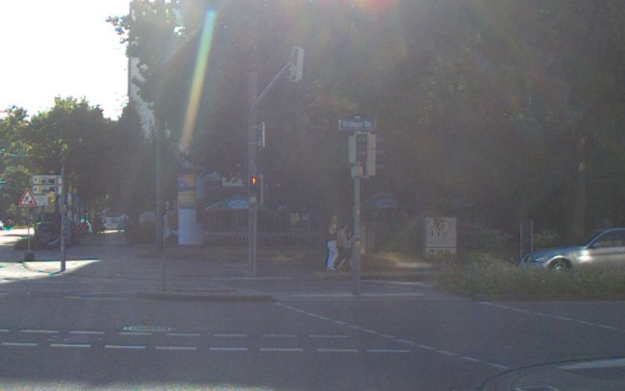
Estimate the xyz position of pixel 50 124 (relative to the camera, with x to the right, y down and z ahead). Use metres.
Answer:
(-16.01, -4.16, 76.01)

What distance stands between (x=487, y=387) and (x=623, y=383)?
1.32m

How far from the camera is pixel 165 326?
1902 cm

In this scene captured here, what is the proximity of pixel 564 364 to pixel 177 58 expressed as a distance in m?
34.6

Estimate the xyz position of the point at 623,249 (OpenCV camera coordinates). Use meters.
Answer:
(8.04, 1.34, 34.04)

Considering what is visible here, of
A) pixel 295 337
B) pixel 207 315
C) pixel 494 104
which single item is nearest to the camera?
pixel 295 337

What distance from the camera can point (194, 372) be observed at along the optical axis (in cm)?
1354

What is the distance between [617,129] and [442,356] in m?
30.3

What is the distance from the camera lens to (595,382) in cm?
1307

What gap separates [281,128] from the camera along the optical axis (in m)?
45.2

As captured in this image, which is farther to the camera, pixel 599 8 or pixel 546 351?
pixel 599 8

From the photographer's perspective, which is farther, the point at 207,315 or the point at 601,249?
the point at 601,249

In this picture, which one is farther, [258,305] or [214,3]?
[214,3]

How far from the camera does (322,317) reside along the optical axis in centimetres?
2095

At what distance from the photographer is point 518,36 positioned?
44.5 m

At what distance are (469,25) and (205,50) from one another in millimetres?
10928

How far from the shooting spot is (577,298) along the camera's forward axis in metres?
25.0

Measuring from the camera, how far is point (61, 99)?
78.8 meters

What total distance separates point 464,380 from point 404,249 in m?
36.1

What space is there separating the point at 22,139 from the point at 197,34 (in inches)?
1187

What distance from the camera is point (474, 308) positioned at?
75.2ft

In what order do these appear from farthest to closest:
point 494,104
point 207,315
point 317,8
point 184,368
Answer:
point 317,8, point 494,104, point 207,315, point 184,368

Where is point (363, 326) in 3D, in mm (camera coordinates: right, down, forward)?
(776, 1933, 19670)
